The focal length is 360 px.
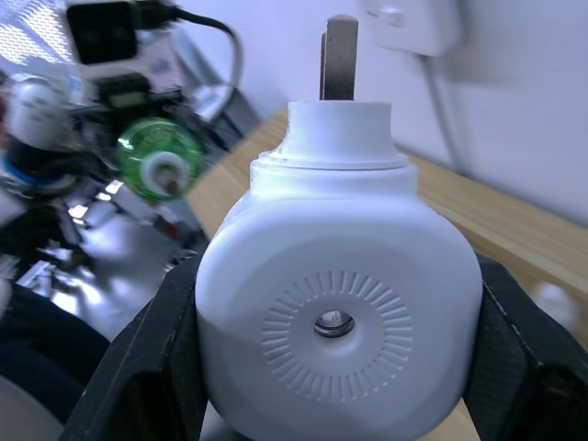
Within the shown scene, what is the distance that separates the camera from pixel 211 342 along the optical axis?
0.070 meters

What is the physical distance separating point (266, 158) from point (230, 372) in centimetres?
4.4

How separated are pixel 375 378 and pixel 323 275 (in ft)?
0.082

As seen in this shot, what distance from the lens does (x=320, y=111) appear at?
68mm

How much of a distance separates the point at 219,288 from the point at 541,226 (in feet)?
1.280

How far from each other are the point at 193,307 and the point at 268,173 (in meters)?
0.031

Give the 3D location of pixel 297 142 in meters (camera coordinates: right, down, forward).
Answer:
(0.001, -0.015, 0.071)

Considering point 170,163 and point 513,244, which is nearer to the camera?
point 170,163

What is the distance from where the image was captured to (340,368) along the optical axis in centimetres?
7.2

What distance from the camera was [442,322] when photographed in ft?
0.226

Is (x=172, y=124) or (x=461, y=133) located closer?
(x=172, y=124)

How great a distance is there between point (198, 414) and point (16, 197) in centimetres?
37.3

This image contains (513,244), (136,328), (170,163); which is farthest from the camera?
(513,244)

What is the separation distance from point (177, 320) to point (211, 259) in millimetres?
12

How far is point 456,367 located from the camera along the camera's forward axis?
0.072 meters

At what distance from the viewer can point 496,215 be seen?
1.269ft

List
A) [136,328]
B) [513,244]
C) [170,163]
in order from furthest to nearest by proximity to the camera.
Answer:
[513,244] > [170,163] > [136,328]

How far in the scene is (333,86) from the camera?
79 millimetres

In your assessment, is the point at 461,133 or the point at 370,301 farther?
the point at 461,133

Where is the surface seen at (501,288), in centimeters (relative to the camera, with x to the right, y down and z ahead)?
(4.1, 1.4, 7.1)

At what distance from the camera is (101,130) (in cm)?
23.7

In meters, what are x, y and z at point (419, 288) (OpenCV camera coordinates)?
(0.024, 0.013, 0.068)

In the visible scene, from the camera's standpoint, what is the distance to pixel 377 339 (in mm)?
71
